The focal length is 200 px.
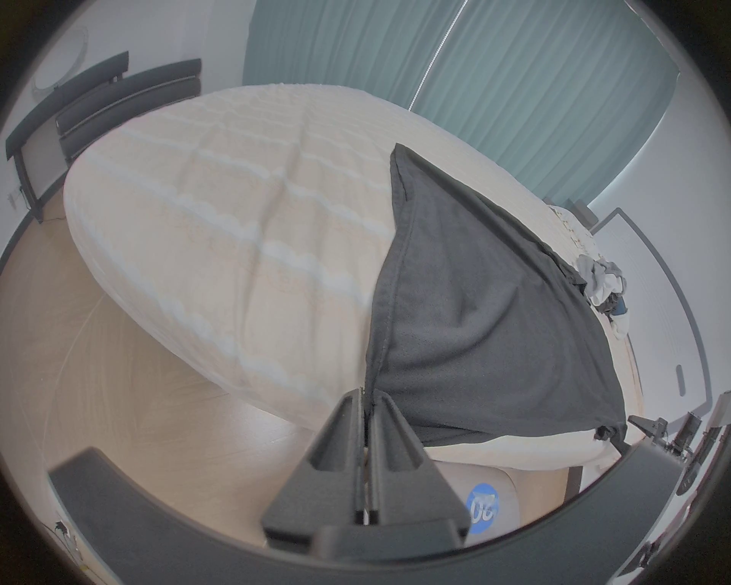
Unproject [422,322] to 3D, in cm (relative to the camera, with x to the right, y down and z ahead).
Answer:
(4.2, 2.1, 13.7)

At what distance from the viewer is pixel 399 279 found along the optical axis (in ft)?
0.50

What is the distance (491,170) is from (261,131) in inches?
33.40

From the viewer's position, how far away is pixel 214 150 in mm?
167

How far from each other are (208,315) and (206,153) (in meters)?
0.20

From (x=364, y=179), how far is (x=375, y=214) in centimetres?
6.5

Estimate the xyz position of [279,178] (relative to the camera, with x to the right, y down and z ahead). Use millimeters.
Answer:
(-84, -114, 171)

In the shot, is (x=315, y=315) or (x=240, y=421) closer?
(x=315, y=315)

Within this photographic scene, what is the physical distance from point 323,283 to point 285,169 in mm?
143

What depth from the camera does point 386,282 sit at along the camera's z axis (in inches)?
5.71

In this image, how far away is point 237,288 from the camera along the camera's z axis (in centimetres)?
11.4

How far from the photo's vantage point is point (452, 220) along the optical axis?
0.23 meters

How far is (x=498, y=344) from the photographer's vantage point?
0.16 m

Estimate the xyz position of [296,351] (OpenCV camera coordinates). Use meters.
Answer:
(-0.040, 0.035, 0.112)

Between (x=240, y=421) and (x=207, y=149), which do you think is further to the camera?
(x=240, y=421)

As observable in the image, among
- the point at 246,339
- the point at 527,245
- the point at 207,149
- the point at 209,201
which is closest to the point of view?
the point at 246,339

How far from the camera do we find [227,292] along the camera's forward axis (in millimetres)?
111

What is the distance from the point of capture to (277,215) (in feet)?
0.49

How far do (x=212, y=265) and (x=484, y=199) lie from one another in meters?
0.41

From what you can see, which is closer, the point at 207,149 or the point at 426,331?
the point at 426,331

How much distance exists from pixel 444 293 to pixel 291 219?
0.14 meters

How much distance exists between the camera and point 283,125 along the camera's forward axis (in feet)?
0.79

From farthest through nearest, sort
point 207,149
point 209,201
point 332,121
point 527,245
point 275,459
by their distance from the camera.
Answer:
point 275,459
point 332,121
point 527,245
point 207,149
point 209,201
